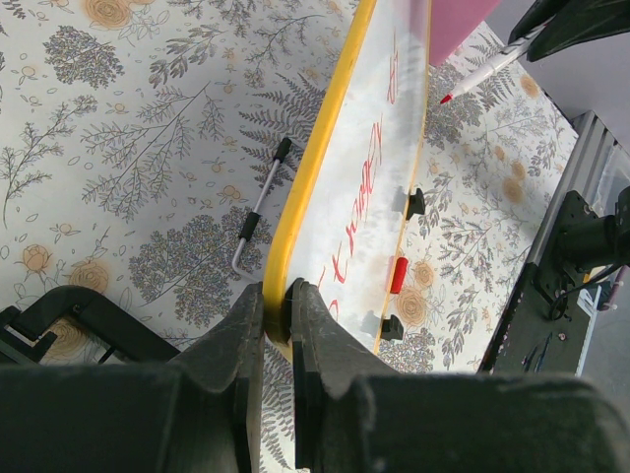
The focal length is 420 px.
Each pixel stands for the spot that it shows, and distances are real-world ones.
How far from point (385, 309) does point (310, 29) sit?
13.05 inches

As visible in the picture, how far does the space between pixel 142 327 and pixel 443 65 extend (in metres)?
0.527

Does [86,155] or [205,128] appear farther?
[205,128]

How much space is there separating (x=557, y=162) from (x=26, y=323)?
2.362 feet

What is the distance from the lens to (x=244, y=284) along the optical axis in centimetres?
36.7

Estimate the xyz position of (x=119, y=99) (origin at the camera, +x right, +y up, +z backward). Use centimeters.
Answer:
(-17.0, 12.0, -35.8)

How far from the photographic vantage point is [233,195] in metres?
0.387

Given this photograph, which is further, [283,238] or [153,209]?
[153,209]

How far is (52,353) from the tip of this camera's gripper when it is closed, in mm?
220

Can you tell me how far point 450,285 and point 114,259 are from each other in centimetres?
35.3

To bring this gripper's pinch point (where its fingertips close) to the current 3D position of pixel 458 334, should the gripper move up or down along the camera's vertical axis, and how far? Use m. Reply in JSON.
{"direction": "down", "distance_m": 0.088}

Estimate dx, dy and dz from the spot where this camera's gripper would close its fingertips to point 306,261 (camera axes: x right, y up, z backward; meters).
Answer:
(0.008, 0.011, -0.004)

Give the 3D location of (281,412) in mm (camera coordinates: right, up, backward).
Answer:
(-29, -146, -348)

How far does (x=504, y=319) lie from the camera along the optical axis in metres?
0.518

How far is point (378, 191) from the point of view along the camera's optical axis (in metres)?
0.276

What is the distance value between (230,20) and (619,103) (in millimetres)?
683

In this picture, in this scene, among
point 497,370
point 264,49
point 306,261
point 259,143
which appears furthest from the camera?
point 497,370

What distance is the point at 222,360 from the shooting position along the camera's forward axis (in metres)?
0.077

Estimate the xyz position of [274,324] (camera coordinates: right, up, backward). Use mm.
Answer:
(-13, -27, -128)

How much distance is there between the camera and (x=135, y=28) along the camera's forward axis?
1.264ft

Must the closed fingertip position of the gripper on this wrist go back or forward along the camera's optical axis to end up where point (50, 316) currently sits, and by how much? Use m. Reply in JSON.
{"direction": "forward", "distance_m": 0.109}

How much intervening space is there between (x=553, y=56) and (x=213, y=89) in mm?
608

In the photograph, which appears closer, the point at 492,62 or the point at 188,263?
the point at 492,62

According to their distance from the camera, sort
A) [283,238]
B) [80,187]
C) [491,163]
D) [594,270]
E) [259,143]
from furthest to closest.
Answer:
[594,270], [491,163], [259,143], [80,187], [283,238]

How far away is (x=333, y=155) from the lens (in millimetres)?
162

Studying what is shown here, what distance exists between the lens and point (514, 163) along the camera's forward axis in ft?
2.028

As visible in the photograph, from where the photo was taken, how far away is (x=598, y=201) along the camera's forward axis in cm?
69.7
